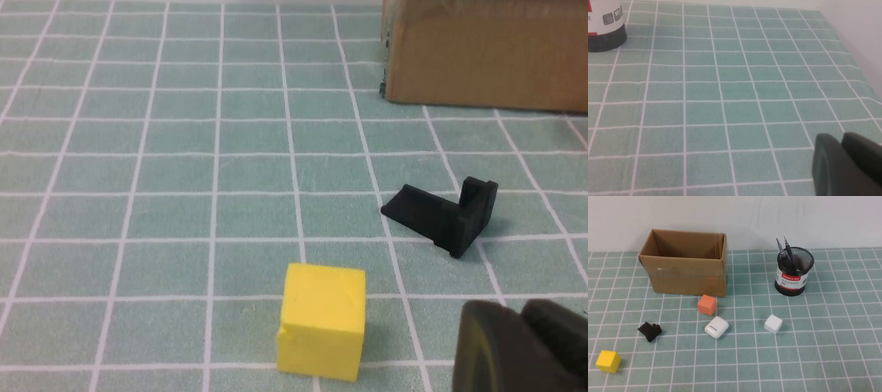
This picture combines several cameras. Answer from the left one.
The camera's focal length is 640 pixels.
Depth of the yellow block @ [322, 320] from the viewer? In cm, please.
26.0 centimetres
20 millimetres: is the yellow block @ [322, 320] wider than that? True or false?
true
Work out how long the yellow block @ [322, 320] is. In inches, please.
1.9 inches
